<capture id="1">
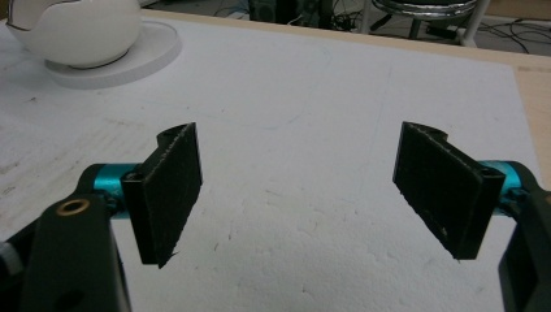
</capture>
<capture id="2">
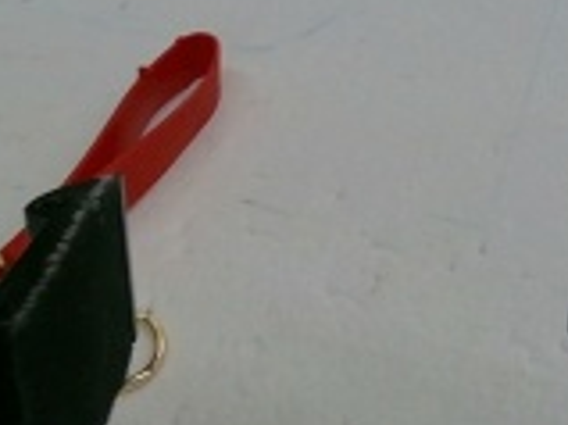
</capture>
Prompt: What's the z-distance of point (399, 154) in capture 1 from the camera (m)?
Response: 0.109 metres

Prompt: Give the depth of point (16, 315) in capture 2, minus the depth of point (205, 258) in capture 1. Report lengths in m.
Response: -0.103 metres

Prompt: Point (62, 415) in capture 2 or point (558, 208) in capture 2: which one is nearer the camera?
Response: point (62, 415) in capture 2

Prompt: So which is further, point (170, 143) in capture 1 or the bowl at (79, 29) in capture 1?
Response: the bowl at (79, 29) in capture 1

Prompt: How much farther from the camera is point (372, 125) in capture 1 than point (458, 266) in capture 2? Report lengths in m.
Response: 0.058 metres

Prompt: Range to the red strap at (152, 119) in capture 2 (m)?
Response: 0.237 metres

